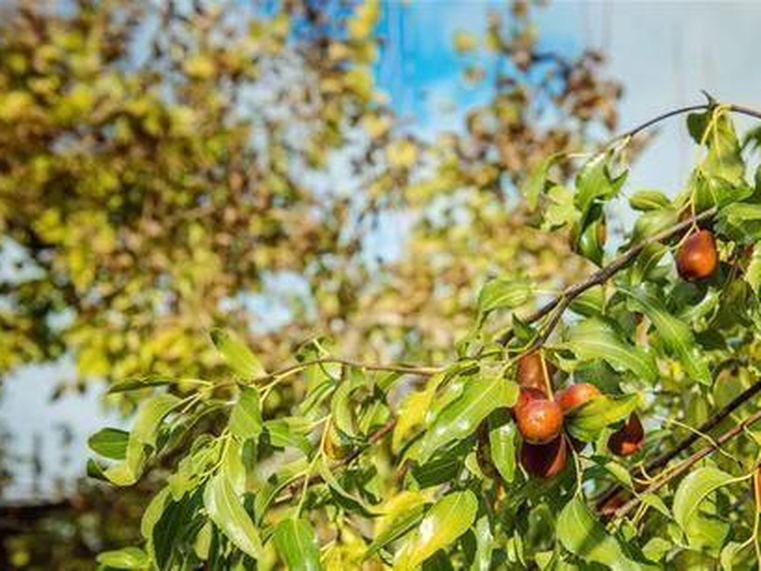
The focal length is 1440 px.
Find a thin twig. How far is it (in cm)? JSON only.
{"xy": [596, 281], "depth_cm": 83.9}
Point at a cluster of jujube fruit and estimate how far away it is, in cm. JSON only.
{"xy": [551, 419], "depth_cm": 75.2}
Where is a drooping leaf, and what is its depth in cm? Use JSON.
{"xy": [467, 411], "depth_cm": 72.7}
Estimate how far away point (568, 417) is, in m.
0.776
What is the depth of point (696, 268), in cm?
85.8
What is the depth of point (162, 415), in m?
0.817
